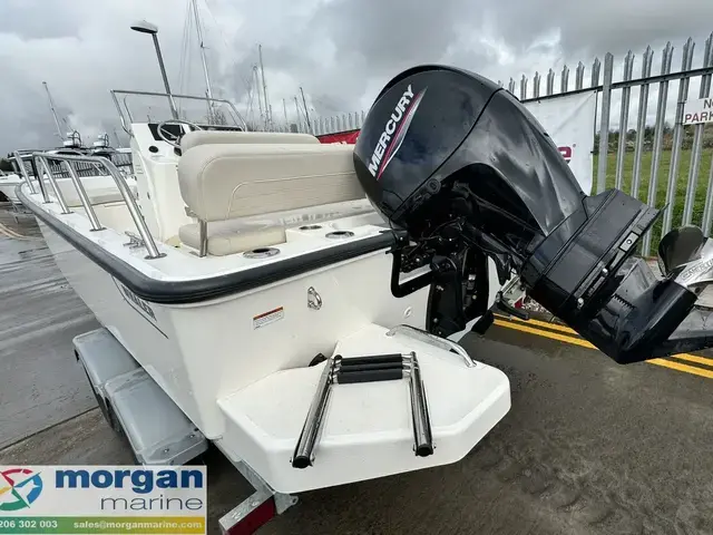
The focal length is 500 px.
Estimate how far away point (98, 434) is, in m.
3.730
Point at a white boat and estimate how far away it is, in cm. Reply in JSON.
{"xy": [265, 301], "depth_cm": 242.0}
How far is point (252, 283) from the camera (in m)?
2.291
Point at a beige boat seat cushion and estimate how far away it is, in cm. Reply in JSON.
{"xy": [261, 188], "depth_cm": 256.0}
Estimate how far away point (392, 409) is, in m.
2.081
